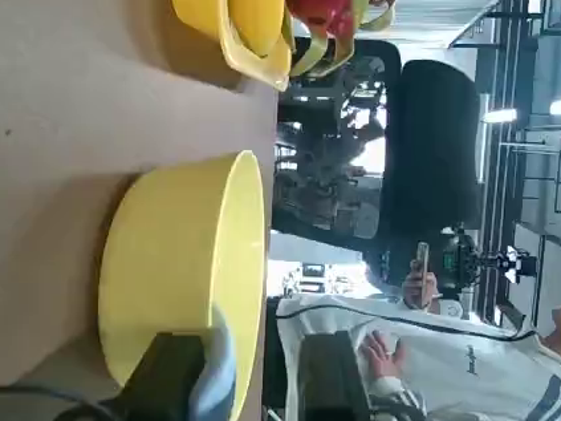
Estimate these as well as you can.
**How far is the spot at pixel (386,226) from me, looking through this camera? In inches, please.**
45.9 inches

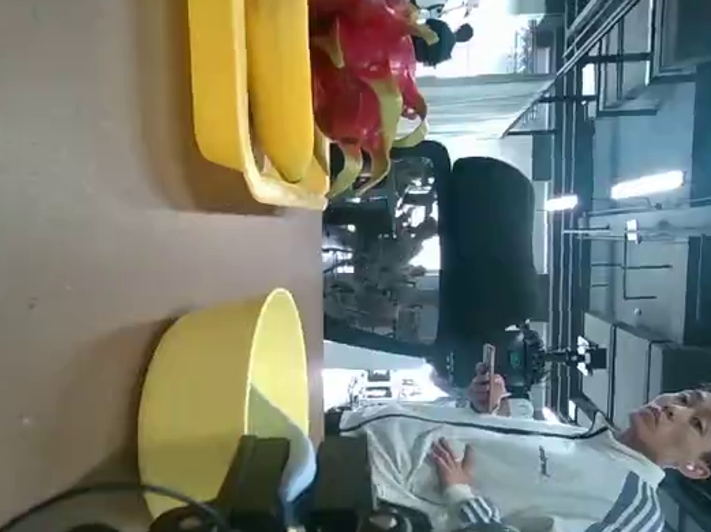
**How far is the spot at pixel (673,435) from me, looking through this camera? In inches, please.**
44.9 inches

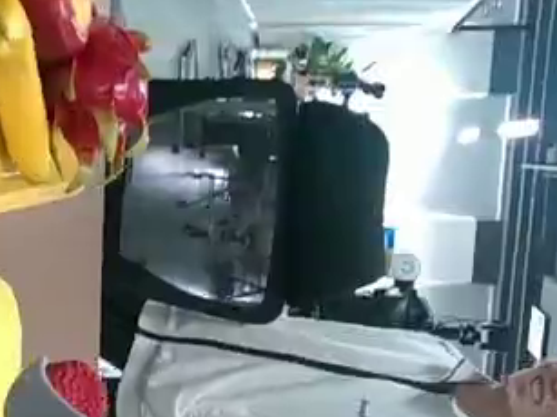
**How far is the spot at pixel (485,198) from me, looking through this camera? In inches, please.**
258.4 inches

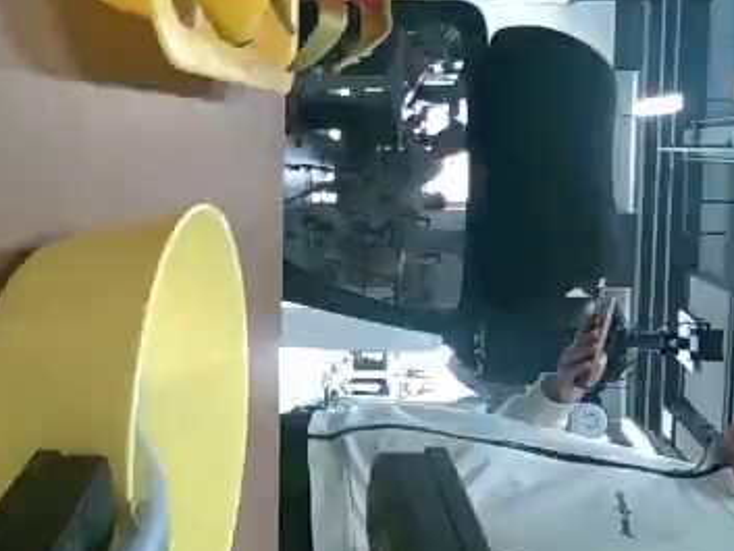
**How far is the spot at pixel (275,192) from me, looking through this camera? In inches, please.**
22.6 inches

